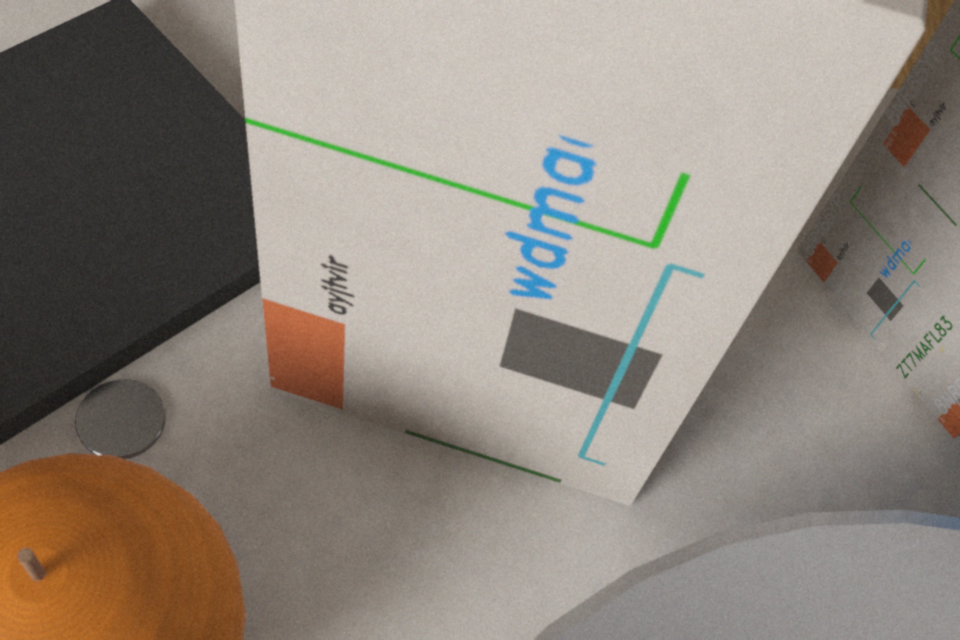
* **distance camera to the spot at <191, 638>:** 20.6 centimetres.
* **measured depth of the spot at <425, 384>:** 26.1 centimetres.
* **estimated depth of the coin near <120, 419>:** 27.8 centimetres.
